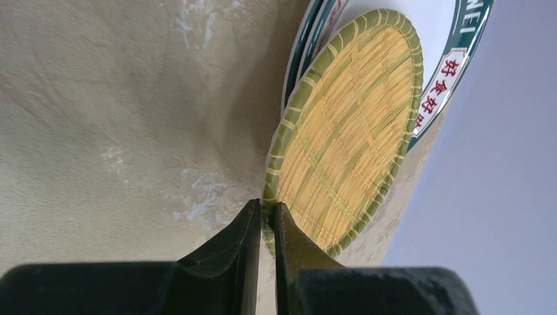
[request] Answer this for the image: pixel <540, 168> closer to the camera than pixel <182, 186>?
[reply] nope
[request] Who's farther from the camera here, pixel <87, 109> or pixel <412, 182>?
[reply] pixel <412, 182>
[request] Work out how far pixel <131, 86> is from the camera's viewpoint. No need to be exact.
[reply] 0.12 meters
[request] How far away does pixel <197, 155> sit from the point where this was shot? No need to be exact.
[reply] 0.16 meters
